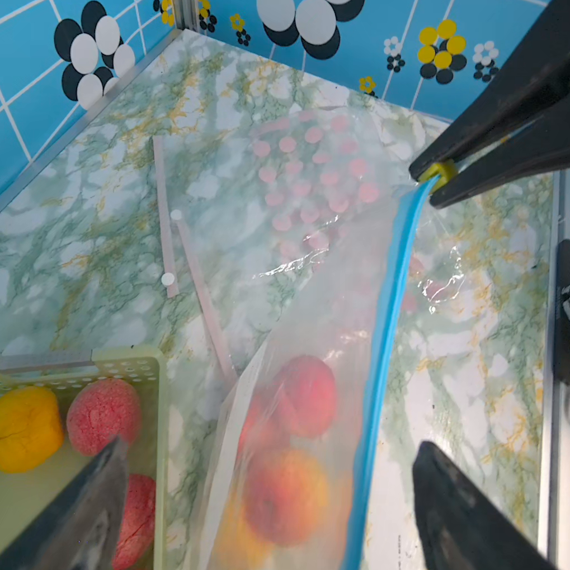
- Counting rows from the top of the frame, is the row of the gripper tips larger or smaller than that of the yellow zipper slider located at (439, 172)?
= larger
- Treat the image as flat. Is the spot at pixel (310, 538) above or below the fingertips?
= below
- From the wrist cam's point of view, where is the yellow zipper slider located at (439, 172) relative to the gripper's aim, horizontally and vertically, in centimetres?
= 6.5 right, then 4.9 up
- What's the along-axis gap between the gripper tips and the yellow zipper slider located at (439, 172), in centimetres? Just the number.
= 7.4
